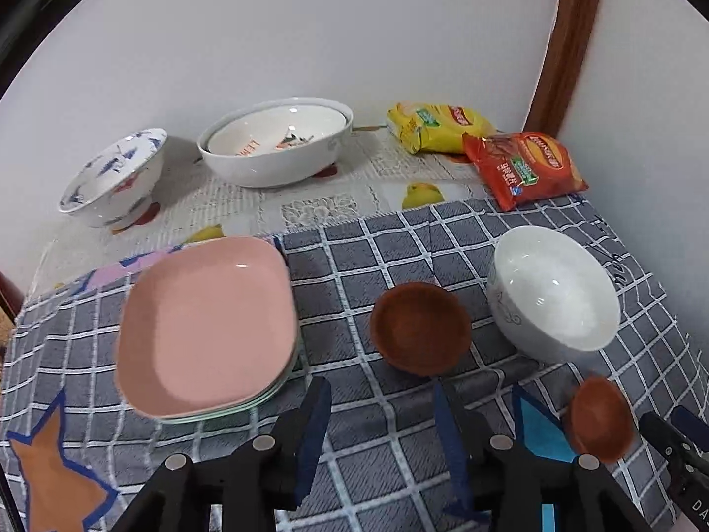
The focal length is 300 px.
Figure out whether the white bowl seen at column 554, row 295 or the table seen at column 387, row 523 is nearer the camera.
table
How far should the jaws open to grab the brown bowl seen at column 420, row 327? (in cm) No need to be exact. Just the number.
7
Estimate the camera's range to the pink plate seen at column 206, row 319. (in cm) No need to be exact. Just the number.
21
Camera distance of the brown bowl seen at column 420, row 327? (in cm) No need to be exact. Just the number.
22
